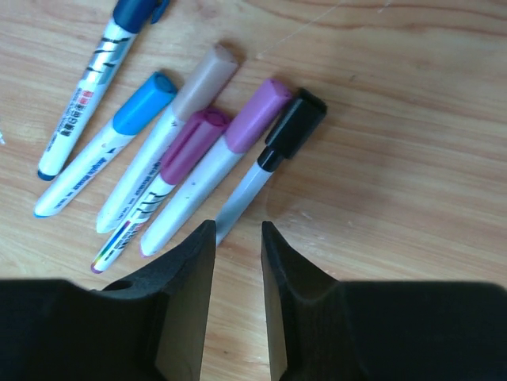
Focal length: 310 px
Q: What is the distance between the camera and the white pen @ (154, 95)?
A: Approx. 0.121 meters.
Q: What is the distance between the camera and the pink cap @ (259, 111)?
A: Approx. 0.115 meters.
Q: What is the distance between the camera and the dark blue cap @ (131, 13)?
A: Approx. 0.107 meters.
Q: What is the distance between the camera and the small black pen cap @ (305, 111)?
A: Approx. 0.110 meters.
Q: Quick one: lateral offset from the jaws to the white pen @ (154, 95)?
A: Left: 0.032 meters.
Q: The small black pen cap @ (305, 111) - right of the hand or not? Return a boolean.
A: True
